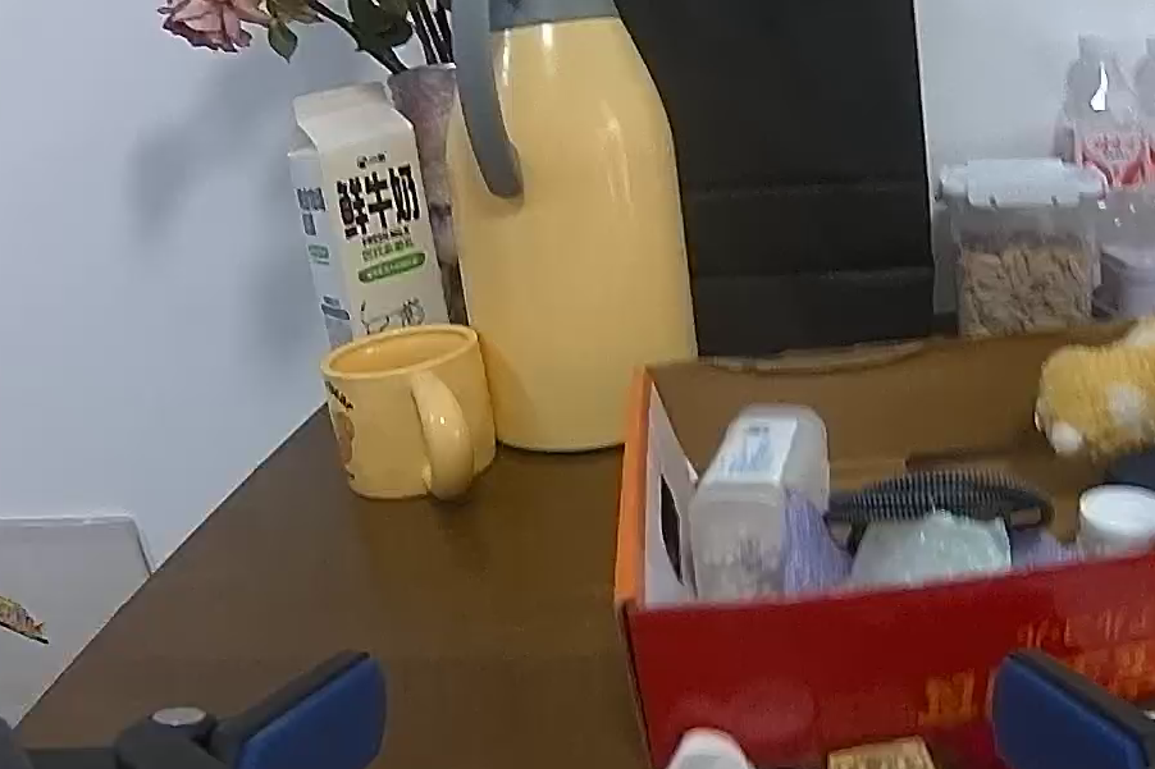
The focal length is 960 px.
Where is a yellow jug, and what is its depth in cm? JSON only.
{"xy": [570, 206], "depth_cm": 51.5}
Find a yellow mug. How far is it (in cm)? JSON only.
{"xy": [412, 404], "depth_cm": 49.8}
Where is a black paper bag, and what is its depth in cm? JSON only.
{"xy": [789, 129], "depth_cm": 63.0}
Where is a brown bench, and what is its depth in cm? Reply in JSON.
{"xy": [468, 593], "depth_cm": 42.3}
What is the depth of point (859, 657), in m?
0.27
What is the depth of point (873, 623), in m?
0.27
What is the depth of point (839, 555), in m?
0.35
